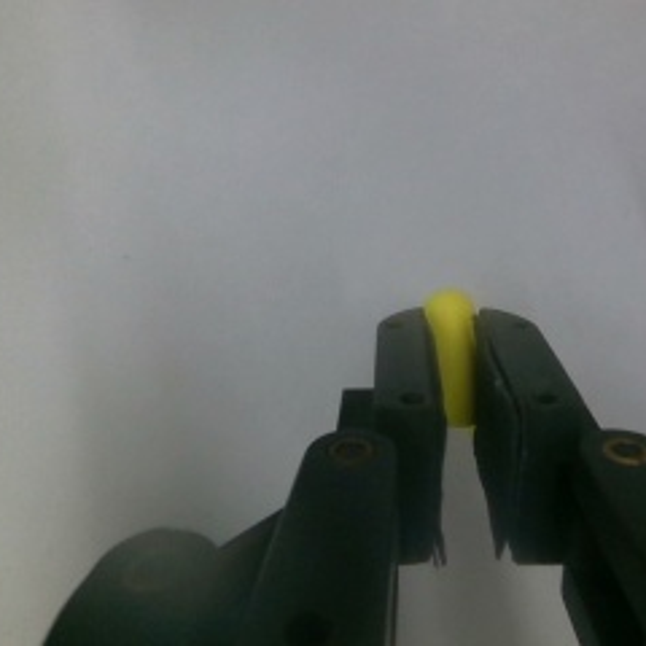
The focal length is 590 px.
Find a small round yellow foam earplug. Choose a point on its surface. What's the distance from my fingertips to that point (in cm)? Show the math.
Where the fingertips would meet: at (446, 356), depth ≈ 11.2 cm
Small round yellow foam earplug: at (450, 310), depth ≈ 10.1 cm
Forward = object depth - fingertip depth = 10.1 - 11.2 = -1.1 cm
Right of the fingertips ≈ 0.0 cm
Down from the fingertips ≈ -0.8 cm
Total distance = √(forward² + right² + down²) = √((-1.1)² + 0.0² + (-0.8)²) = 1.4 cm
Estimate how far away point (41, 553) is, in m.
0.129
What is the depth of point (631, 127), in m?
0.152
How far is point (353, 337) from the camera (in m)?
0.139
